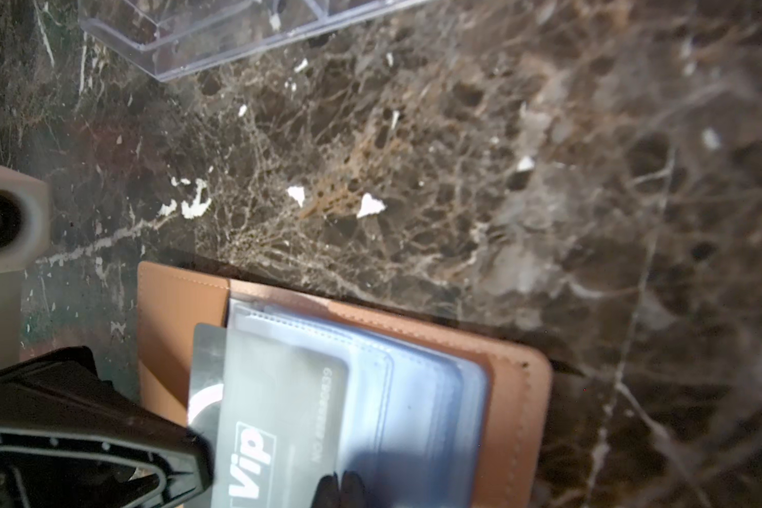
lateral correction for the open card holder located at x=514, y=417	right
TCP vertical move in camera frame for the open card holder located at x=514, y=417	up
